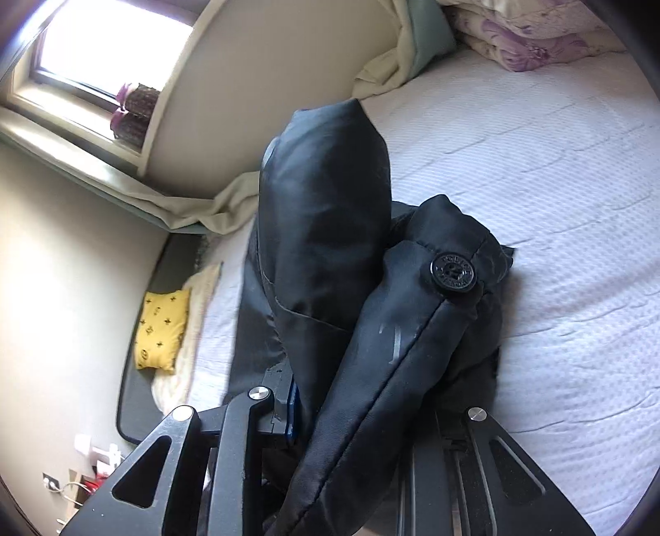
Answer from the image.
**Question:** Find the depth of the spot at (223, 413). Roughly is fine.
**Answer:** About 0.07 m.

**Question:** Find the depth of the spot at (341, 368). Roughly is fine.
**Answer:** About 0.08 m.

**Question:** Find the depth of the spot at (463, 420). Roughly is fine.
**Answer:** About 0.06 m.

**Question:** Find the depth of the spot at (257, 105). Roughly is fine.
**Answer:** About 0.66 m.

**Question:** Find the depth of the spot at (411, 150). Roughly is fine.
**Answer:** About 0.32 m.

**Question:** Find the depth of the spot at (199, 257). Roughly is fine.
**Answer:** About 1.22 m.

